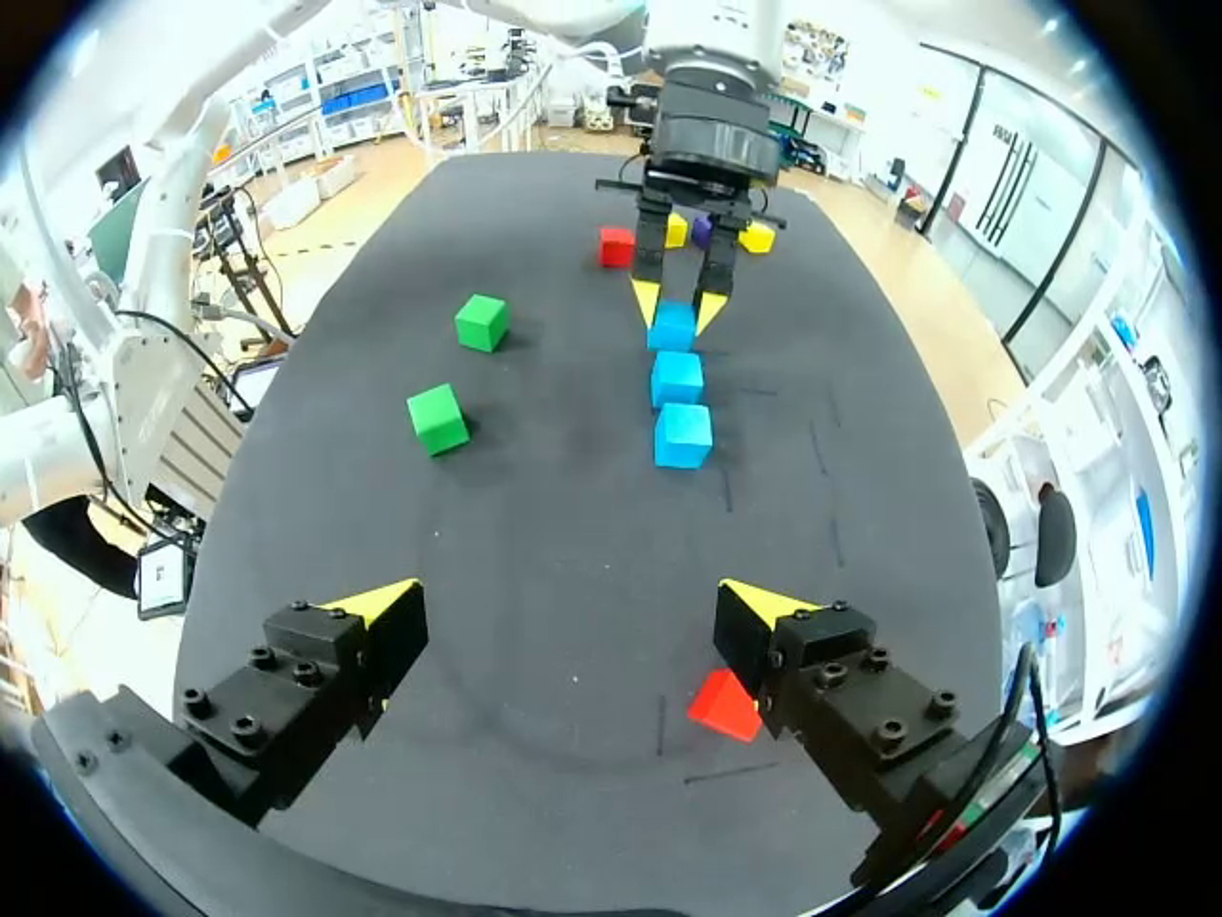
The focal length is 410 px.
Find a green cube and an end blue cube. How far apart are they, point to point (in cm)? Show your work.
Green cube: at (434, 409), depth ≈ 23.8 cm
End blue cube: at (673, 333), depth ≈ 28.4 cm
Difference in the image plane ≈ 16.9 cm
Depth difference = 28.4 − 23.8 = 4.6 cm
Total distance = √(difference in the image plane² + depth difference²) = √(16.9² + 4.6²) = 17.5 cm
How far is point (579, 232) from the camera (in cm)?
40.9
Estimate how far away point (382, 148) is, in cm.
277.7
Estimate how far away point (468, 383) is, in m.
0.29
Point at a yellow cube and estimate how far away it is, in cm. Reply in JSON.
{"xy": [757, 237], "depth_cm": 40.0}
